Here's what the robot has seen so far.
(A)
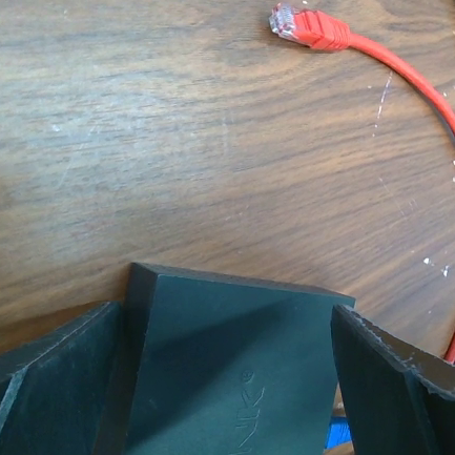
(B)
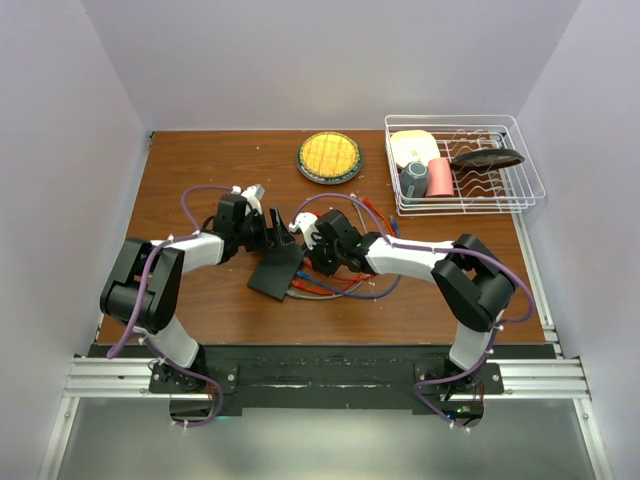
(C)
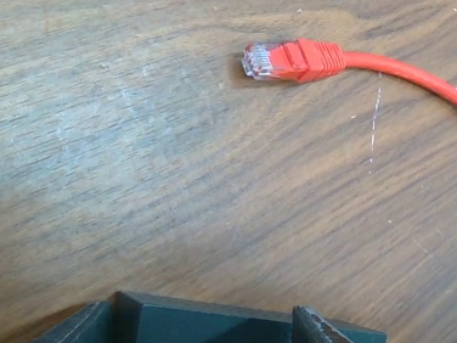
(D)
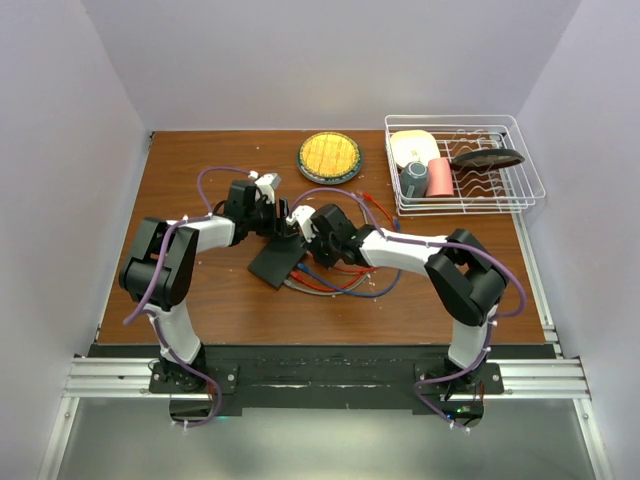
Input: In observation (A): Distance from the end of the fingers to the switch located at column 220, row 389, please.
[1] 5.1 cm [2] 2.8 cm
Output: [2]
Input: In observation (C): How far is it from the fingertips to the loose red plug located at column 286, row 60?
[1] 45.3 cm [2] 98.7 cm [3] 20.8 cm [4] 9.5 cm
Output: [4]
